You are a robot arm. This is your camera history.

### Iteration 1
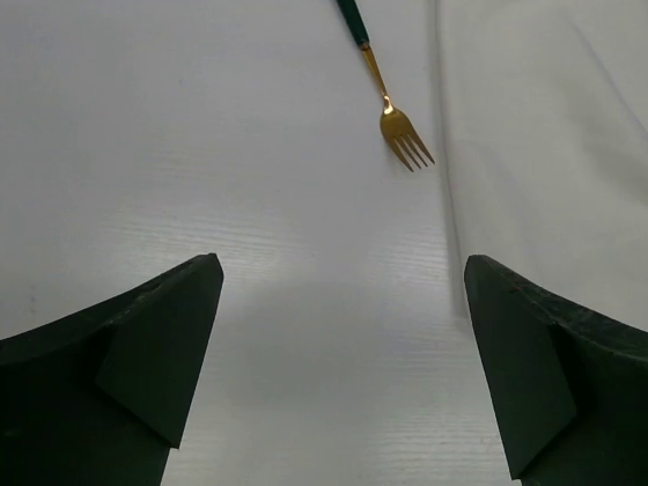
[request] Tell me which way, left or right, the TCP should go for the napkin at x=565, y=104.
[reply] Right
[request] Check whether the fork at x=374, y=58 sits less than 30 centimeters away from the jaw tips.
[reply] Yes

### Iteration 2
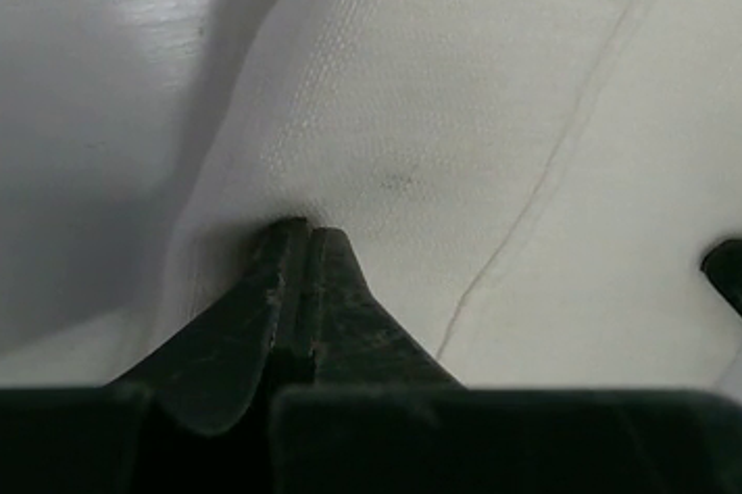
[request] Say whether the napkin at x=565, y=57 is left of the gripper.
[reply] No
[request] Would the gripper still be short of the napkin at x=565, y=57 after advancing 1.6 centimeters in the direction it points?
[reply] Yes
